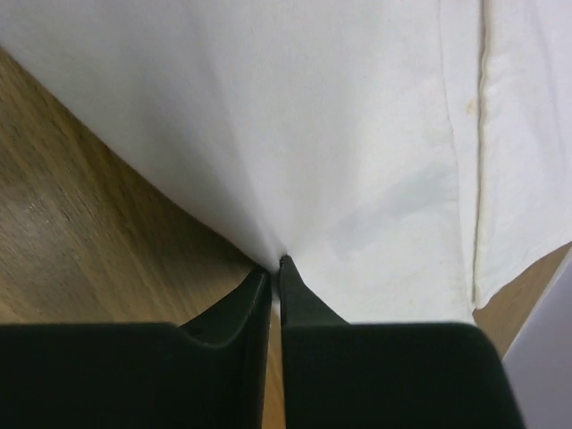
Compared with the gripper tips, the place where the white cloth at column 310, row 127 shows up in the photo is higher.
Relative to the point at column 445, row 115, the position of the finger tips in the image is lower.
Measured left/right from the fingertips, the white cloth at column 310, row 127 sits 1.4 cm to the right.
